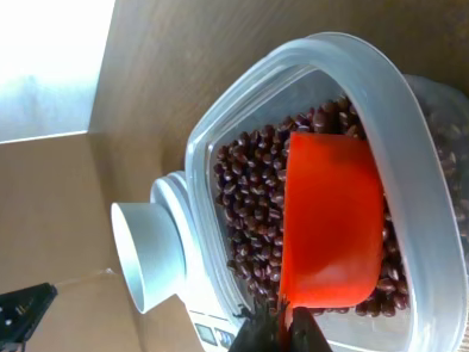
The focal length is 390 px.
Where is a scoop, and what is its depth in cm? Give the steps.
Position in the image: (333, 187)
Edge pixels: (328, 306), (337, 135)
Span in the image = √((337 − 328)² + (306 − 135)²) = 171 px
True span ≈ 5.1 cm
Depth = focal length × true span / span in the image = 390 × 5.1 / 171 = 11.6 cm
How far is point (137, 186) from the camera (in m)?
0.707
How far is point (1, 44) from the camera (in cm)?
63.3
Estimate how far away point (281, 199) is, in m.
0.182
